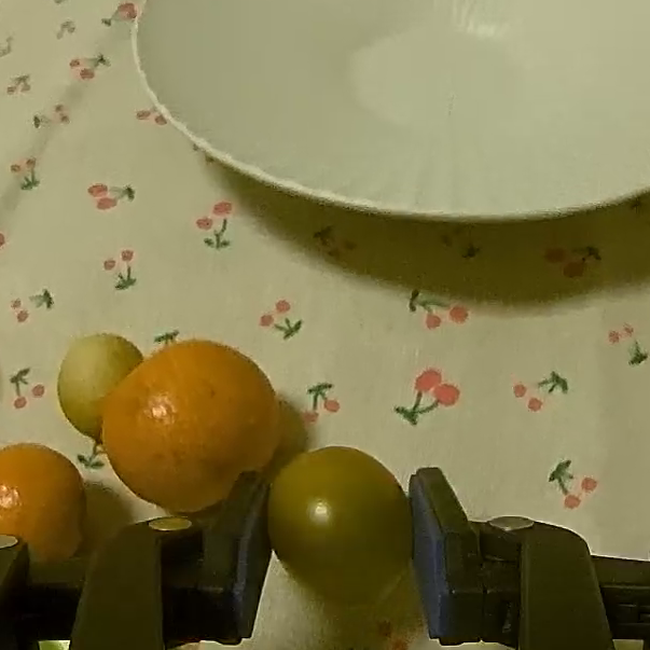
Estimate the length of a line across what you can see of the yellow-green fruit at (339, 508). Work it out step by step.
Actual size ≈ 2.7 cm
Opposite edges: (339, 446), (339, 602)
Size in pixels = 602 - 446 = 156 px
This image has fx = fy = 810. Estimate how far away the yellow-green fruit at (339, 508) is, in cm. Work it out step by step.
Distance = focal length · actual size / size in pixels = 810 · 2.7 / 156 = 14.0 cm
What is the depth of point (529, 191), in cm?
21.8
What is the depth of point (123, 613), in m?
0.075
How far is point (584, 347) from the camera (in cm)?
21.8
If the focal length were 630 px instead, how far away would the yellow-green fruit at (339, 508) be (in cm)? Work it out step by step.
Distance = focal length · actual size / size in pixels = 630 · 2.7 / 156 = 10.9 cm
